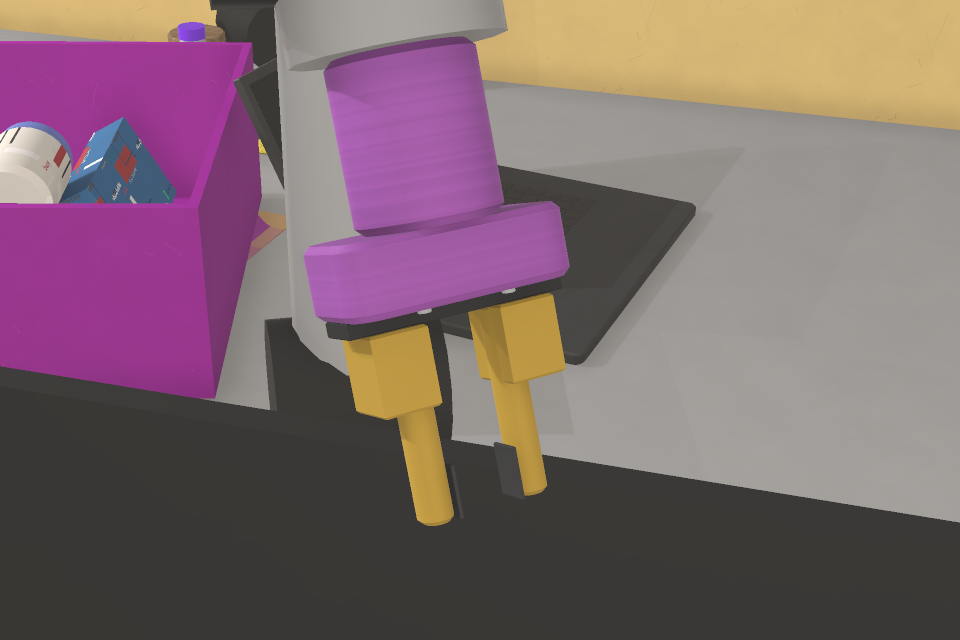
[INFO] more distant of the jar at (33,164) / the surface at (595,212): the surface at (595,212)
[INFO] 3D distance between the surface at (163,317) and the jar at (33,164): 0.209 metres
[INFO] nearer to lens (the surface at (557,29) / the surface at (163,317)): the surface at (163,317)
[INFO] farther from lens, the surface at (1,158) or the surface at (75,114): the surface at (75,114)
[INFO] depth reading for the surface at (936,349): 1.185 metres
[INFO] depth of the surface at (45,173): 1.149 metres
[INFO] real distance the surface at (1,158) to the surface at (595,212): 0.587 metres
